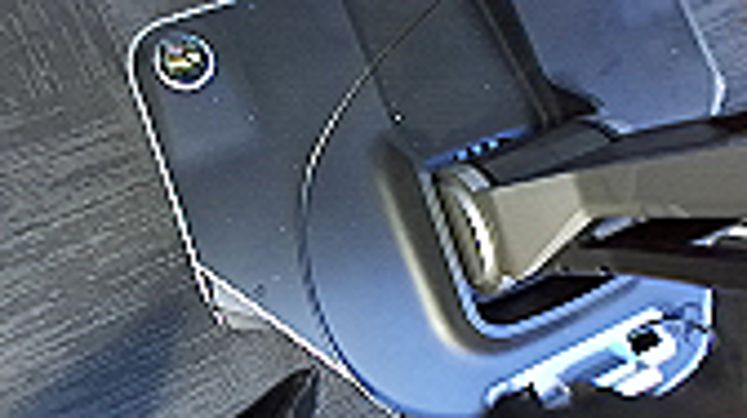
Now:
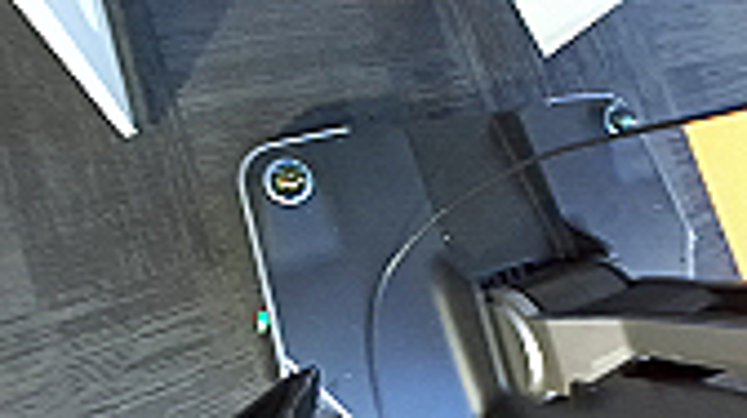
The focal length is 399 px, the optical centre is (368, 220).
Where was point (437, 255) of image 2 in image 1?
[380, 136]
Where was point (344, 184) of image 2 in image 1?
[257, 59]
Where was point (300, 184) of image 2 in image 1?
[195, 63]
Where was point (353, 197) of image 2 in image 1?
[269, 75]
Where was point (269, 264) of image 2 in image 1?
[168, 161]
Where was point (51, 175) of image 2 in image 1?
out of view
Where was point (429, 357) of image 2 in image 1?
[373, 254]
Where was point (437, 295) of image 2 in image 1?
[380, 183]
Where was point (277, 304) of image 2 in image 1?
[186, 207]
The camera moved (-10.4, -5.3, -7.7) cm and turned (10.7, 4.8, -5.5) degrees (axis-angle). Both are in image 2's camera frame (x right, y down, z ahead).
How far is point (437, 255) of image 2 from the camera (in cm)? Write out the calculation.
In image 1: (380, 136)
Lens distortion: small
Without the rotation = (380, 136) rotated by (-10.7, -4.8, 5.5) degrees = (351, 212)
Disparity in x = 351 - 437 = -86 px
Pixels from centre = 351 - 368 = -17 px
Depth = (focal length × move right - pixels from centre × move ahead) / disparity = (399 × (-10.4) - (-17) × (-7.7)) / (-86) = (-4149.6 - 130.9) / (-86) = -4280.5 / (-86) = 49.8 cm
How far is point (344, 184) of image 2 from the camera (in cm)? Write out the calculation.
In image 1: (257, 59)
Lens distortion: small
Without the rotation = (257, 59) rotated by (-10.7, -4.8, 5.5) degrees = (240, 127)
Disparity in x = 240 - 344 = -104 px
Pixels from centre = 240 - 368 = -128 px
Depth = (focal length × move right - pixels from centre × move ahead) / disparity = (399 × (-10.4) - (-128) × (-7.7)) / (-104) = (-4149.6 - 985.6) / (-104) = -5135.2 / (-104) = 49.4 cm
